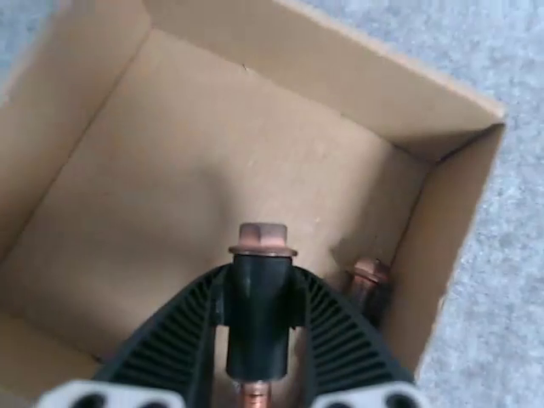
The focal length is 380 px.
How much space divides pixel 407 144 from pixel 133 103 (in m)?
0.13

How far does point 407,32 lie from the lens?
0.660 ft

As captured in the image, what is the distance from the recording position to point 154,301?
6.34 inches

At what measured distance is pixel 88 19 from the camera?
0.14m

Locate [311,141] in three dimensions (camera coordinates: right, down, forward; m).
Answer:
(0.014, -0.030, 0.182)

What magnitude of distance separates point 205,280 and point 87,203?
0.09 metres

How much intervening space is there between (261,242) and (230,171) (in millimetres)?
73

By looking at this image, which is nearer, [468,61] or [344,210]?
[344,210]

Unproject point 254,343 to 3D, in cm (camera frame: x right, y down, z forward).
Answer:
(-0.8, 4.0, 10.9)

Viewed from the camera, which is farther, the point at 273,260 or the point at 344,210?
the point at 344,210

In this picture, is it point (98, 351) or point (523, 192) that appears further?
point (523, 192)

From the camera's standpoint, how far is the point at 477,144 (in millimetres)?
153

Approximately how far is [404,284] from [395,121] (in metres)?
0.07

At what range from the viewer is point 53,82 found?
0.13 m

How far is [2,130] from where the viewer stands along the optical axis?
0.400 ft

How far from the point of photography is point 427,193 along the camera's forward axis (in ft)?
0.58

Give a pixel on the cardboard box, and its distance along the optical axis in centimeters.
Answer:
[255,52], 16.7 centimeters

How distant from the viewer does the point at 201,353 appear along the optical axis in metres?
0.09
